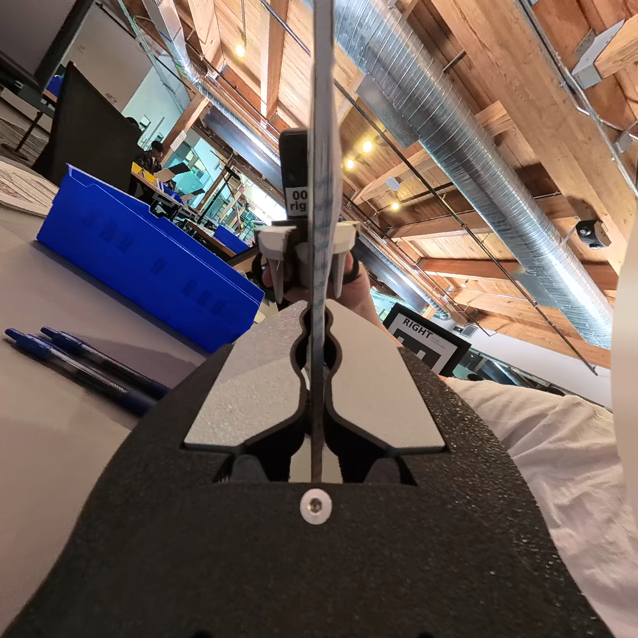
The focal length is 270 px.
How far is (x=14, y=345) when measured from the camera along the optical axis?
18.8cm

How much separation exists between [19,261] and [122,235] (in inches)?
3.89

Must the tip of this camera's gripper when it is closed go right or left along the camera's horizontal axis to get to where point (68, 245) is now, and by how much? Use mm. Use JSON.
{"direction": "left", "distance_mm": 317}

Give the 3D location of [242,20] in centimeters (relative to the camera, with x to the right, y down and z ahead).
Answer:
(-110.5, -429.0, 384.6)

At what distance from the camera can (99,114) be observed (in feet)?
3.180

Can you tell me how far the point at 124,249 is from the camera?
13.56 inches

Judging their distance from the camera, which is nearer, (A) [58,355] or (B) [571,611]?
(B) [571,611]

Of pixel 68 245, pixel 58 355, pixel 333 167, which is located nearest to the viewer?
pixel 333 167

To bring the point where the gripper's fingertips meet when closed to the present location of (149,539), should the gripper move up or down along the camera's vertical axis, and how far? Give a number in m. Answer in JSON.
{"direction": "down", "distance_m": 0.045}

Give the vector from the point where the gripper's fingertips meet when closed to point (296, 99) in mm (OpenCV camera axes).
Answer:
(-400, -3852, 4570)

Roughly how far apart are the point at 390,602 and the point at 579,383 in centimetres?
631.9

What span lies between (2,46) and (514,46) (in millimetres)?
2600

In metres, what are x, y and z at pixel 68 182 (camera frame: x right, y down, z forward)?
(-0.299, -0.163, 0.320)

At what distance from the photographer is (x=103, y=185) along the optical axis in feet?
1.257

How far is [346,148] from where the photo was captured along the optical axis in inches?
189.08

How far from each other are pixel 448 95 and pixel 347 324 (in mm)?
2862

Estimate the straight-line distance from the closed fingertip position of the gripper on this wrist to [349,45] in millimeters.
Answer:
2918

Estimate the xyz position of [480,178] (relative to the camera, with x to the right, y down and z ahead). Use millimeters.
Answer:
(1481, -1283, 2453)

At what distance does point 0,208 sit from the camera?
1.131ft

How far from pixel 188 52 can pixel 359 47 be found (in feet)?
14.861

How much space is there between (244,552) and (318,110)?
104 mm

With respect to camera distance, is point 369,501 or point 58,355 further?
point 58,355

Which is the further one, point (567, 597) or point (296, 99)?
point (296, 99)

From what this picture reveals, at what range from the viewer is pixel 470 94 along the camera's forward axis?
9.033ft

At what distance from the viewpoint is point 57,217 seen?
1.081ft

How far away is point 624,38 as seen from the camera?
5.364 ft

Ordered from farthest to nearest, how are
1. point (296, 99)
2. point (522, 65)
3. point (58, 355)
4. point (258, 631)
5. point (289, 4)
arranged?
point (296, 99) > point (289, 4) > point (522, 65) > point (58, 355) > point (258, 631)
